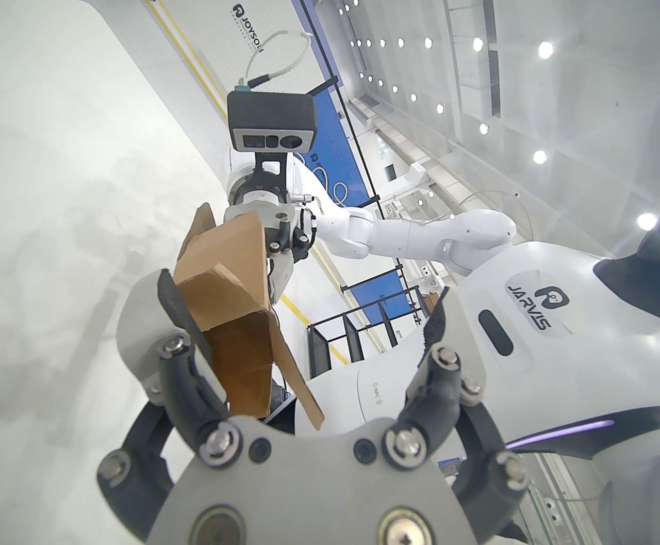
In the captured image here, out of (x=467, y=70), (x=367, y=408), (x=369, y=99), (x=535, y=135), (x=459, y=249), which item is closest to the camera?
(x=367, y=408)

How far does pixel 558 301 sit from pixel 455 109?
5.660m

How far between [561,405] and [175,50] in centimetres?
321.9

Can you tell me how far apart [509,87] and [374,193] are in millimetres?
2615

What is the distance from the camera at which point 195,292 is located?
0.119m

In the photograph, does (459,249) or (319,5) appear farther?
(319,5)

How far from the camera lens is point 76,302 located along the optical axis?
233 mm

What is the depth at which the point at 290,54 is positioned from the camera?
7.534ft

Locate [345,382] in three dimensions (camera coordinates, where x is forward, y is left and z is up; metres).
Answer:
(0.499, -0.062, -0.214)

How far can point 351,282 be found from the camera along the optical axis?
14.131 ft

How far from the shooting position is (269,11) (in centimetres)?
205.6

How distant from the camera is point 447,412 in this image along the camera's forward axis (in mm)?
63

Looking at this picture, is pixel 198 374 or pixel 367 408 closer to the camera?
pixel 198 374

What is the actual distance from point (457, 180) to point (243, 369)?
20.127ft

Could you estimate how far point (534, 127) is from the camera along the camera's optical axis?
3.291m

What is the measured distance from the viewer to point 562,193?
10.947 feet

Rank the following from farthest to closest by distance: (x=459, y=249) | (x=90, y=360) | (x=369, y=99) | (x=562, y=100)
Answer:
(x=369, y=99) → (x=562, y=100) → (x=459, y=249) → (x=90, y=360)

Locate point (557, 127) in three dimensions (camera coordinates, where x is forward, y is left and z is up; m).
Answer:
(2.987, -3.210, 1.989)

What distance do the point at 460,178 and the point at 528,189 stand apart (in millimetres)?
1425

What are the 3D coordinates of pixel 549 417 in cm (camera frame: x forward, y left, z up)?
(26.2, -27.0, -16.1)

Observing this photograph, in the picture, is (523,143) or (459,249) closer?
(459,249)

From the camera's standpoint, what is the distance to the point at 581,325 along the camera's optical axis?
0.849 feet

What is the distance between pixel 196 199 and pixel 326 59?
2743 mm
